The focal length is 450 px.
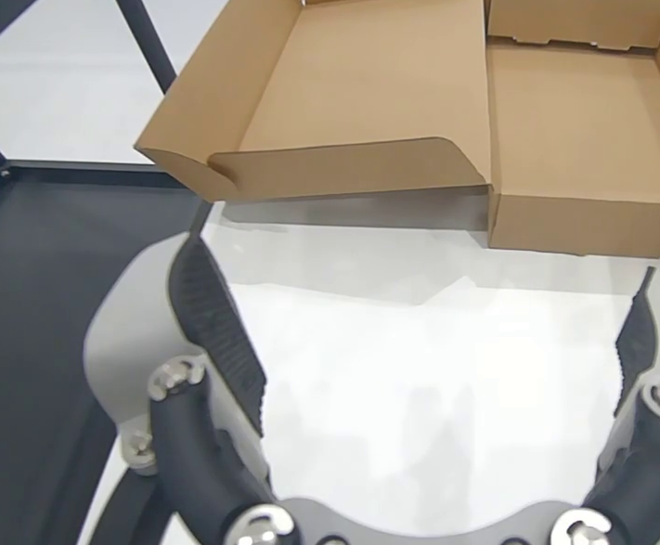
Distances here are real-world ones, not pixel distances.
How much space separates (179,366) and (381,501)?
208 mm

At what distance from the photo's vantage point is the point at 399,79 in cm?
37.9

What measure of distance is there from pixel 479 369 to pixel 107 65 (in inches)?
62.29

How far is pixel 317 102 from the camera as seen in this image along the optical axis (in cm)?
39.4

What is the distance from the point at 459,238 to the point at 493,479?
175 mm

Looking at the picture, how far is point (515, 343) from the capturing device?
29.3 cm

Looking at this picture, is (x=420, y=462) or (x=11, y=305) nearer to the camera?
(x=420, y=462)

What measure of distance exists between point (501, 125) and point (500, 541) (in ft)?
1.359

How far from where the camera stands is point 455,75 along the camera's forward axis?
1.187 feet

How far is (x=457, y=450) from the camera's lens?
264mm

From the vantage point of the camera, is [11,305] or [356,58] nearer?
[356,58]

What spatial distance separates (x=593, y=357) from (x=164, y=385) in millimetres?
283

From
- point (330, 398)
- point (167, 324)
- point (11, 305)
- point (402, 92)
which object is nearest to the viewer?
point (167, 324)

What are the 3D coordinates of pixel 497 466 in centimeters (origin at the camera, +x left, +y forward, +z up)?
(-9.9, 25.6, -11.7)

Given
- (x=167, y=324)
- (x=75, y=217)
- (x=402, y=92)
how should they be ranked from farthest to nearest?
(x=75, y=217) > (x=402, y=92) > (x=167, y=324)

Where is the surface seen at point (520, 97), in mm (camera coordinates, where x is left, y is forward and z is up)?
(-195, 425, 182)

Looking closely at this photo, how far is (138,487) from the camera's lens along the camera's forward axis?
0.302 feet

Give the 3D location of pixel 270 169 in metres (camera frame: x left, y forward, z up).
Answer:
(0.039, 0.302, 0.069)

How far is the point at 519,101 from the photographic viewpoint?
0.421 meters

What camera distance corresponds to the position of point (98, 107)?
4.400 feet

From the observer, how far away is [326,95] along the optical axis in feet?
1.300

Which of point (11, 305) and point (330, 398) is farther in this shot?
point (11, 305)

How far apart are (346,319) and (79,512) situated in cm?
33.6
